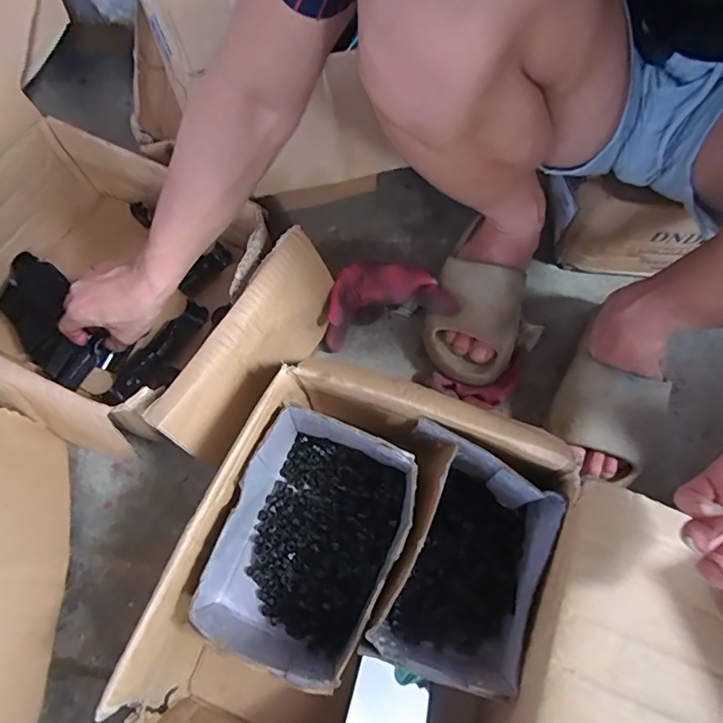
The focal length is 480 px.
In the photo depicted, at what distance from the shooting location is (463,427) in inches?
17.14

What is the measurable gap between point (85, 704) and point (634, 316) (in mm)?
667

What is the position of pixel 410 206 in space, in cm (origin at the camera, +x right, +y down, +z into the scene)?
(7.2, -23.0, 70.5)

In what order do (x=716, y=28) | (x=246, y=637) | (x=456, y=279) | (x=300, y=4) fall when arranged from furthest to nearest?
(x=456, y=279)
(x=246, y=637)
(x=716, y=28)
(x=300, y=4)

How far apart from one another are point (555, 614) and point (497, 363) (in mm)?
274

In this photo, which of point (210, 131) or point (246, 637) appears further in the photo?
point (246, 637)

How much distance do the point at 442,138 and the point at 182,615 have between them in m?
0.442

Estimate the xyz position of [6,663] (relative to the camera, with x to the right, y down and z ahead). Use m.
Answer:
(-0.317, 0.271, 0.427)

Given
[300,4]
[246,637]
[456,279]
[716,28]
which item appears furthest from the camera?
[456,279]

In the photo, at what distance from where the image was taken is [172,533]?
524 mm

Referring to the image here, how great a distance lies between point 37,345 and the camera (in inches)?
22.74

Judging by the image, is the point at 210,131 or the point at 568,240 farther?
the point at 568,240

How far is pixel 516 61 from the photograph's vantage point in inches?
10.83

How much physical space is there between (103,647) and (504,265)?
1.932 ft

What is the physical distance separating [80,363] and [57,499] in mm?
160

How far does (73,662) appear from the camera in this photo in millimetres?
481

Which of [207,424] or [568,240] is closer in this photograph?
[207,424]

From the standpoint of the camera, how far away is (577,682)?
1.160 ft

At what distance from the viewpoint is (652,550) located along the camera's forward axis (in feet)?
1.286

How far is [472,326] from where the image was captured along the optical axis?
56.3 cm

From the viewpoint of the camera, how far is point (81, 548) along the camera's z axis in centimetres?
52.3

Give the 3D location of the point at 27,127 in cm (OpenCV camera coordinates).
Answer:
(-41.5, -29.2, 59.4)

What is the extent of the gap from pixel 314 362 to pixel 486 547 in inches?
10.02
